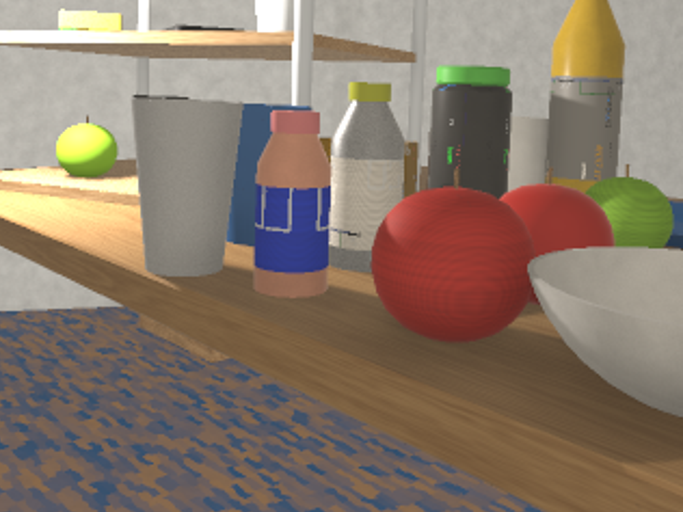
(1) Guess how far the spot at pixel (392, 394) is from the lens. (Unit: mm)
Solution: 351
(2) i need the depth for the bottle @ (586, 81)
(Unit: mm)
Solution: 785
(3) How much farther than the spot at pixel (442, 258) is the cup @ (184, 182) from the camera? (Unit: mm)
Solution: 128
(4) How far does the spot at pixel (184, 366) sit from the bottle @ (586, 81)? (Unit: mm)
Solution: 2085
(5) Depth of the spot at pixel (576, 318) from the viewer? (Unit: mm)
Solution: 303
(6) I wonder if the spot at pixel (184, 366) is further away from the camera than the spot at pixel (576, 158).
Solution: Yes
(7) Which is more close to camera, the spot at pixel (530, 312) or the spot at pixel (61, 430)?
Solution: spot at pixel (530, 312)
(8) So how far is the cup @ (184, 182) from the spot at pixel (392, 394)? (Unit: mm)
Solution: 210
